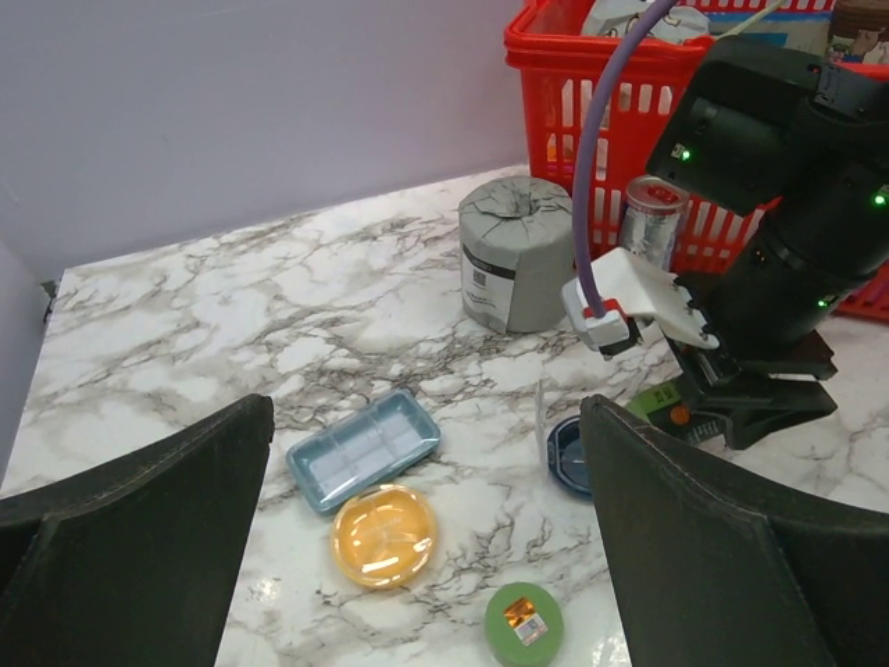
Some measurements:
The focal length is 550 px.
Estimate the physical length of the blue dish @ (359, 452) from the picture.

115 mm

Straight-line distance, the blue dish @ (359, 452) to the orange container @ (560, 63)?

346 mm

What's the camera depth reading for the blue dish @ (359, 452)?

443 mm

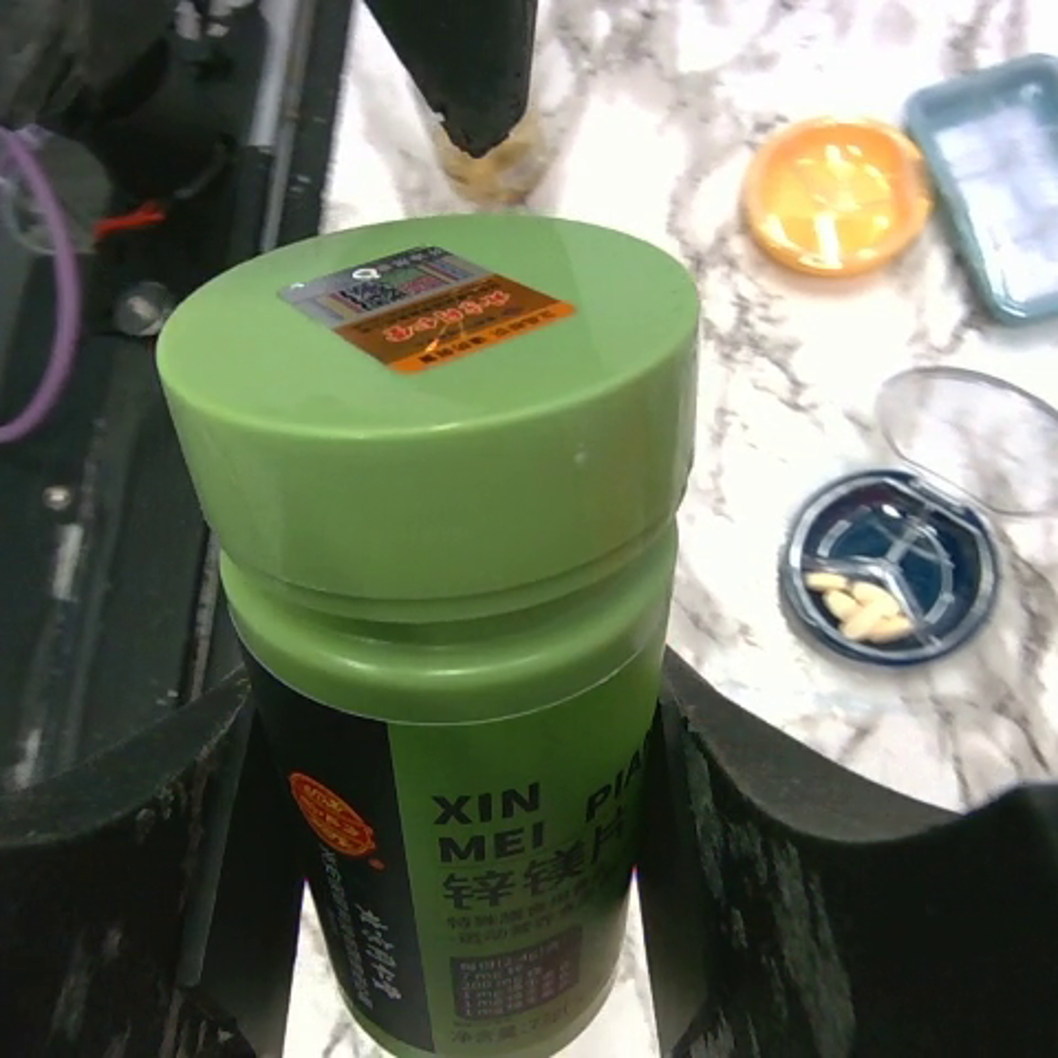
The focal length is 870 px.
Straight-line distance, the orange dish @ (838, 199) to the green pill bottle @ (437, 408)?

364 mm

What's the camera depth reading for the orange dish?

367 mm

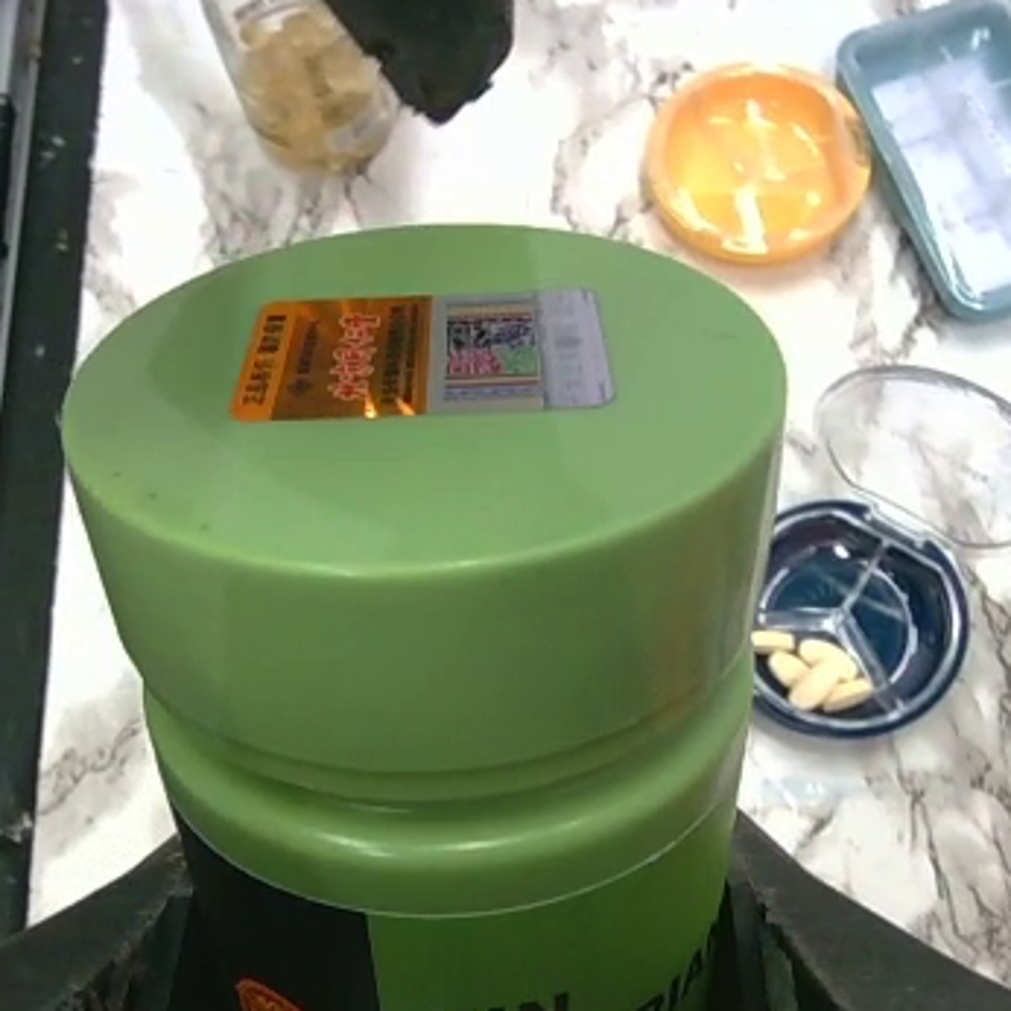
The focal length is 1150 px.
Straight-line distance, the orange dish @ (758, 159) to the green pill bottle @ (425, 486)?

374 mm

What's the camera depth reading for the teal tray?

385 mm

